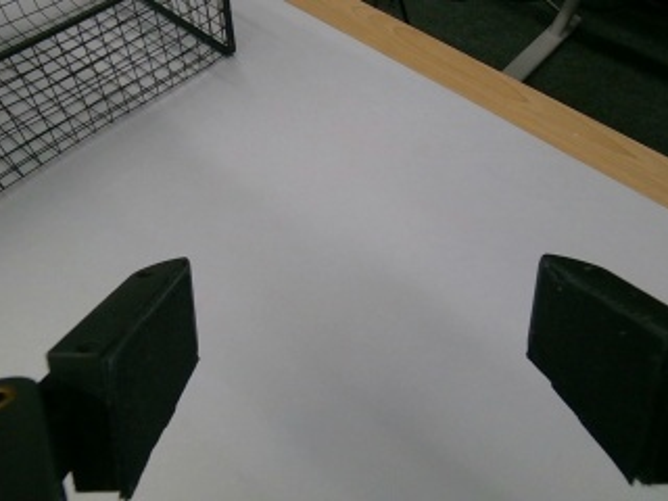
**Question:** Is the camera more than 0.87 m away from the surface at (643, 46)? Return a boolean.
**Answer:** True

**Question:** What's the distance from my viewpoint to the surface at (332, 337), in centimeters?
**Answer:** 24.6 cm.

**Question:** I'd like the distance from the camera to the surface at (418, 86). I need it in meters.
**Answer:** 0.354 m.

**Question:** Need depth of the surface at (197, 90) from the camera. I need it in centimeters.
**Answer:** 33.1 cm.

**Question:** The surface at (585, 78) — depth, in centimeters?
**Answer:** 146.7 cm.

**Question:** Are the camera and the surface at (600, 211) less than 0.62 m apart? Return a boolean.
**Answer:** True

